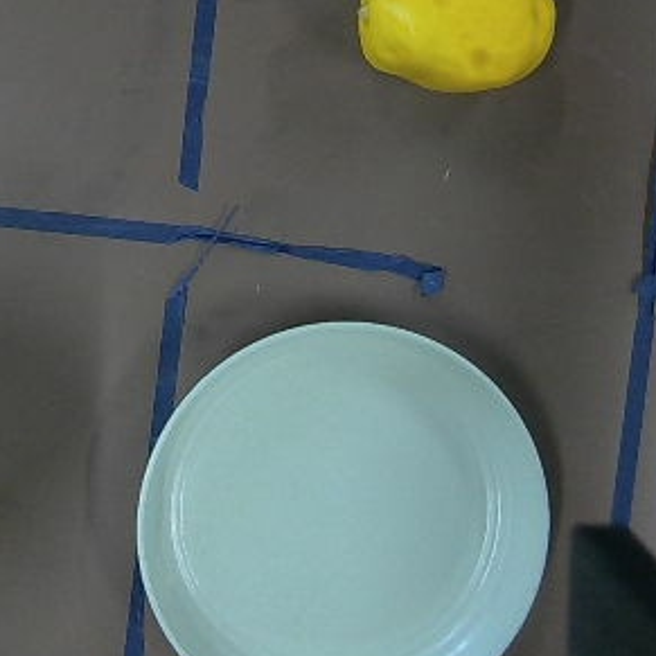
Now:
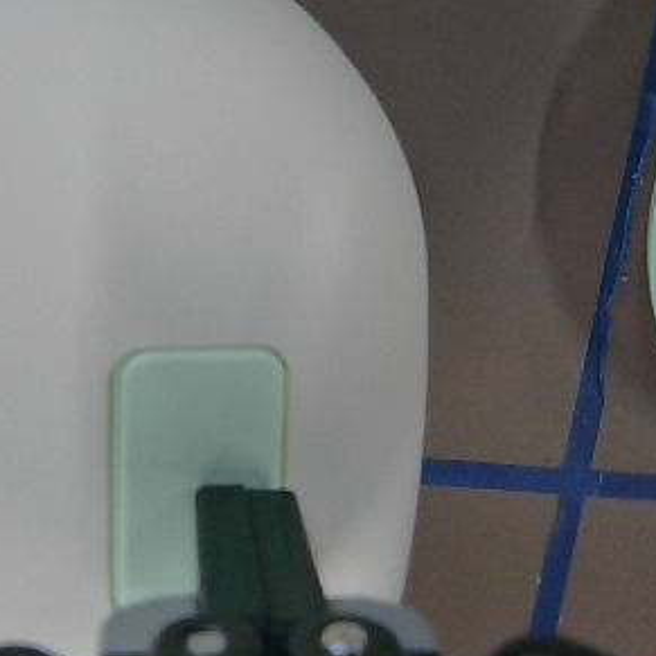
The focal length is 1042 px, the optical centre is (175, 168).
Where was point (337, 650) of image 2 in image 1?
on the gripper
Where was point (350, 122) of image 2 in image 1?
out of view
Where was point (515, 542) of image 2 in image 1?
out of view
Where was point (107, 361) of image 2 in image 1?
out of view
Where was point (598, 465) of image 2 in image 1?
out of view
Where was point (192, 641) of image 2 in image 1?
on the gripper
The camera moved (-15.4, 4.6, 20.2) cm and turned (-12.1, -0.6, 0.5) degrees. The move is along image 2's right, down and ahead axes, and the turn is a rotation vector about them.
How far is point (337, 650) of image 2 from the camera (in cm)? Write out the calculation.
Match in image 1: it moves with the camera, so can't triangulate
Estimated depth ≈ 11.1 cm
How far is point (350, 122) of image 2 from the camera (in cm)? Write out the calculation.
Match in image 1: out of view, so can't triangulate
Estimated depth ≈ 15.4 cm
